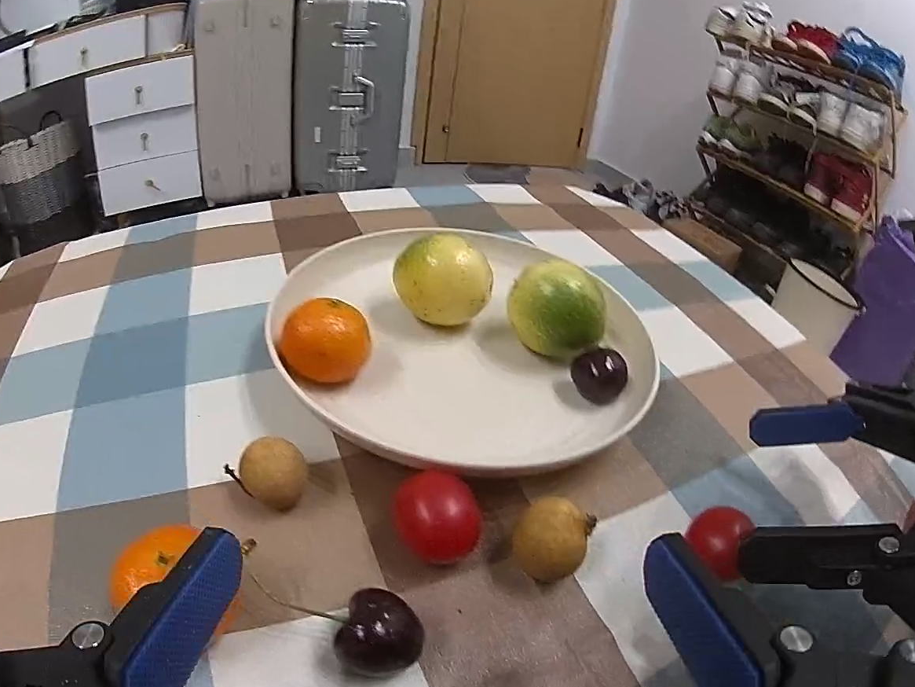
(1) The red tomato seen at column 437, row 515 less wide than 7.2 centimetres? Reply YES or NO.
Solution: YES
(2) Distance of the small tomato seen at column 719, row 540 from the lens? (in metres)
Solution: 0.173 metres
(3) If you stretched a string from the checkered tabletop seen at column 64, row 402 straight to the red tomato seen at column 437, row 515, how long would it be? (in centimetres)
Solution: 23.1 centimetres
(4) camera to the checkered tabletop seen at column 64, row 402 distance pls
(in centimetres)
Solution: 22.2 centimetres
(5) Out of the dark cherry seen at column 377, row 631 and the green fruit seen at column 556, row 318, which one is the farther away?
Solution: the green fruit
